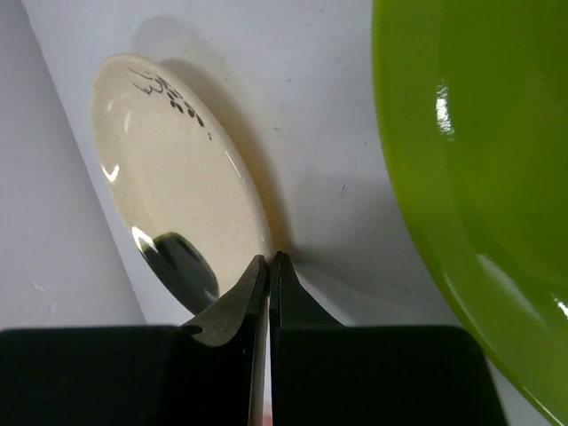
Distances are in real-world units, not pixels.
distance between the spot at [282, 209] and the spot at [299, 16]: 6.6 cm.
the spot at [221, 76] vs the spot at [460, 185] farther: The spot at [221, 76].
estimated 3D distance, the spot at [45, 223] to the spot at [221, 76]: 47.0 cm.
the spot at [342, 148] / the spot at [460, 185] distance: 3.6 cm.
range to the spot at [342, 148]: 10.0 cm.
additional distance the spot at [45, 223] beyond the spot at [154, 83]: 31.9 cm.
